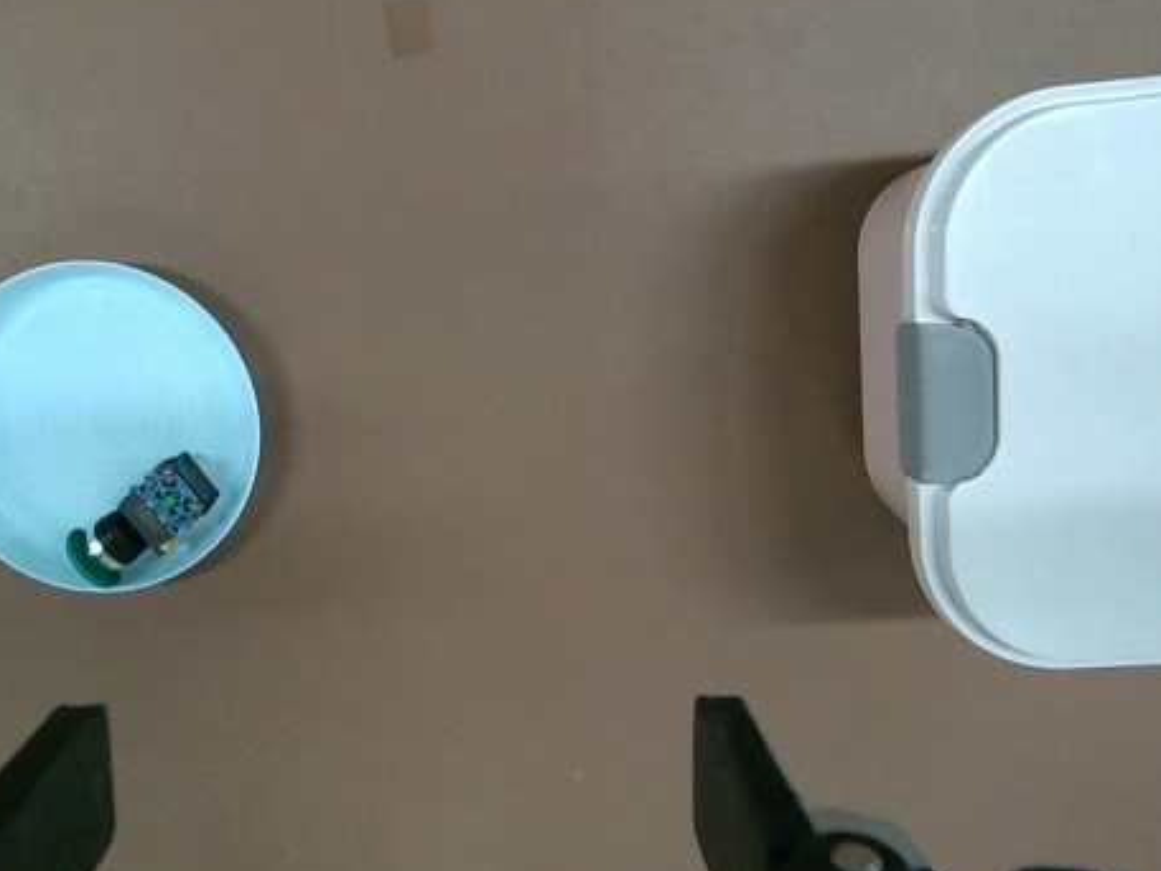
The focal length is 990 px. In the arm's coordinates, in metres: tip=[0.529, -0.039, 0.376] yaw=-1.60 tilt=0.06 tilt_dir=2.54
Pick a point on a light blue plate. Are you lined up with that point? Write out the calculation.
Light blue plate: pixel (87, 373)
Spot straight below the gripper: (475, 361)
Offset right in the image ≈ -0.217 m
Offset up in the image ≈ -0.003 m
Image right, in the arm's axes = (cos(yaw), sin(yaw)) = (cos(-1.60), sin(-1.60)) = (-0.029, -1.000)
Image up, in the arm's axes = (-sin(yaw), cos(yaw)) = (1.000, -0.029)
Move = offset right · image right + offset up · image up = -0.217 · (-0.029, -1.000) + (-0.003) · (1.000, -0.029) = (0.003, 0.217) m
Target = tip + move = (0.529, -0.039) + (0.003, 0.217) = (0.532, 0.178) m
Distance to move = √(0.003² + 0.217²) = 0.217 m
Lined up (within 0.02 m)? 0.217 ≥ 0.02, so no
